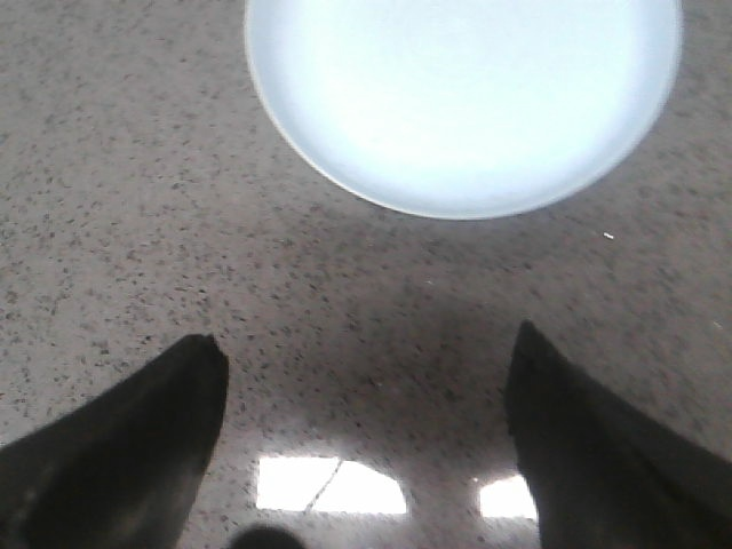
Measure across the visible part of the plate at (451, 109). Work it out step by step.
Real size ~ 16.4 cm
Edges: (267, 109), (660, 109)
Size in the image = 660 - 267 = 393 px
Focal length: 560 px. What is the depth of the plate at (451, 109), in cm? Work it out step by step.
Distance = focal length * real size / size in the image = 560 * 16.4 / 393 = 23.4 cm
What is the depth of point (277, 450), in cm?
23.1
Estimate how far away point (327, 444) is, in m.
0.229
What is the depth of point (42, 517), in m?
0.062
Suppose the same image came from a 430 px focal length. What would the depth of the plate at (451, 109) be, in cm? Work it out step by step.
Distance = focal length * real size / size in the image = 430 * 16.4 / 393 = 17.9 cm
